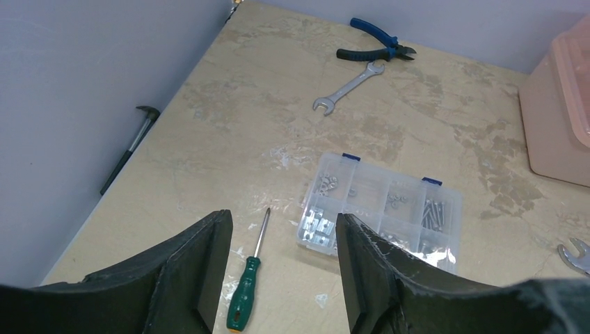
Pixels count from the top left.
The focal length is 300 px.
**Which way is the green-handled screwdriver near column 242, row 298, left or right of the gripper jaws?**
left

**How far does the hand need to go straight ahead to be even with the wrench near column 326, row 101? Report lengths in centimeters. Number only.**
35.3

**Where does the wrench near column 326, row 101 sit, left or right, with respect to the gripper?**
right

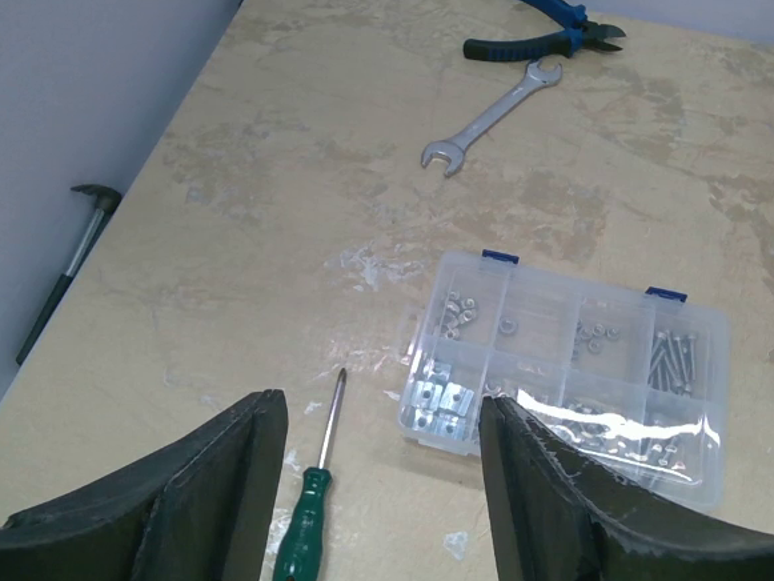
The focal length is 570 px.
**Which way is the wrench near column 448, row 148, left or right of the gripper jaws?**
right

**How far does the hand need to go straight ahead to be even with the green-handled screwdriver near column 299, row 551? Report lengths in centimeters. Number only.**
4.1

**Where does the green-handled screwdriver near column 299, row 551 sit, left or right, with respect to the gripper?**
left

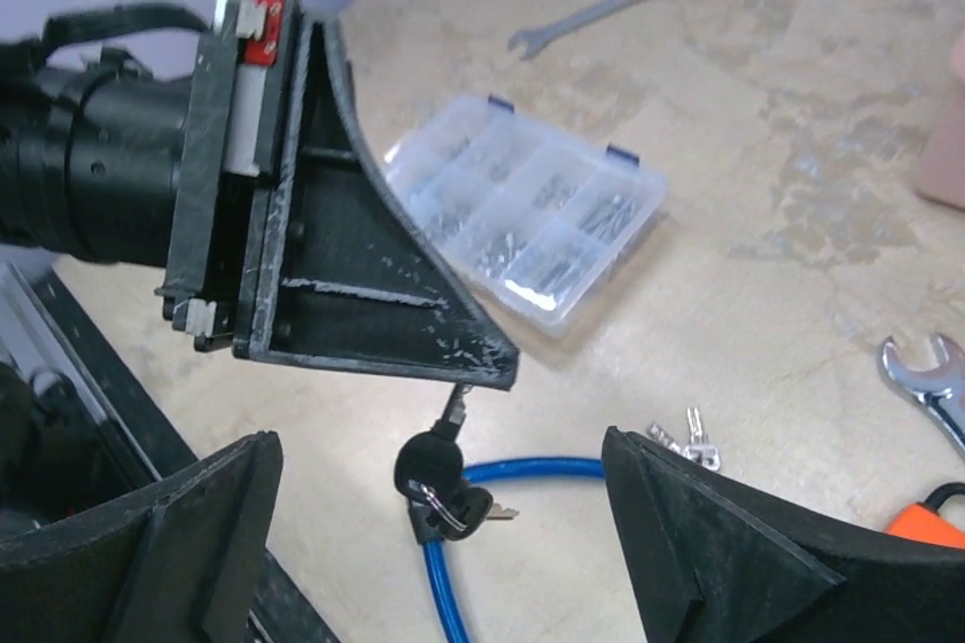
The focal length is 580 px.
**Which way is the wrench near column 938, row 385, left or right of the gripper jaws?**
right

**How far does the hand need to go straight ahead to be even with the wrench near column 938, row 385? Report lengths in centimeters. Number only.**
12.1

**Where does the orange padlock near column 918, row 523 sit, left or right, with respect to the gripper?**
right

